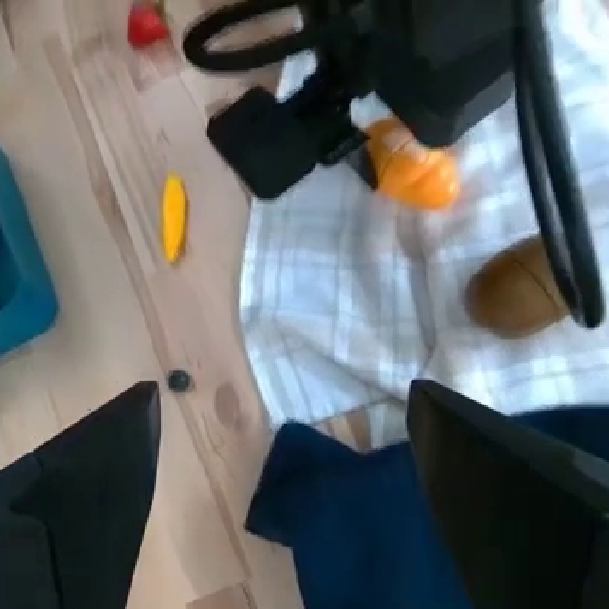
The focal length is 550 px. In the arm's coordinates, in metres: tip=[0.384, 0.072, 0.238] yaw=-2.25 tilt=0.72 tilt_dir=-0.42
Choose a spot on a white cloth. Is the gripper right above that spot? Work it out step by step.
White cloth: at (361, 264)
Spot straight below the gripper: (340, 462)
Gap right in the image ≈ 0.019 m
Gap up in the image ≈ 0.128 m
Image right, in the arm's axes = (cos(yaw), sin(yaw)) = (cos(-2.25), sin(-2.25)) = (-0.628, -0.778)
Image up, in the arm's axes = (-sin(yaw), cos(yaw)) = (0.778, -0.628)
Move = gap right × image right + gap up × image up = 0.019 × (-0.628, -0.778) + 0.128 × (0.778, -0.628) = (0.088, -0.095) m
Target = tip + move = (0.384, 0.072) + (0.088, -0.095) = (0.472, -0.023) m
Length of the move = √(0.088² + (-0.095)²) = 0.129 m
Lined up (within 0.02 m)? 0.129 ≥ 0.02, so no
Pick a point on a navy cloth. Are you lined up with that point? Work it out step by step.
Navy cloth: at (339, 507)
Spot straight below the gripper: (340, 462)
Gap right in the image ≈ -0.001 m
Gap up in the image ≈ -0.023 m
Image right, in the arm's axes = (cos(yaw), sin(yaw)) = (cos(-2.25), sin(-2.25)) = (-0.628, -0.778)
Image up, in the arm's axes = (-sin(yaw), cos(yaw)) = (0.778, -0.628)
Move = gap right × image right + gap up × image up = -0.001 × (-0.628, -0.778) + (-0.023) × (0.778, -0.628) = (-0.017, 0.015) m
Target = tip + move = (0.384, 0.072) + (-0.017, 0.015) = (0.367, 0.087) m
Length of the move = √((-0.017)² + 0.015²) = 0.023 m
Lined up (within 0.02 m)? 0.023 ≥ 0.02, so no
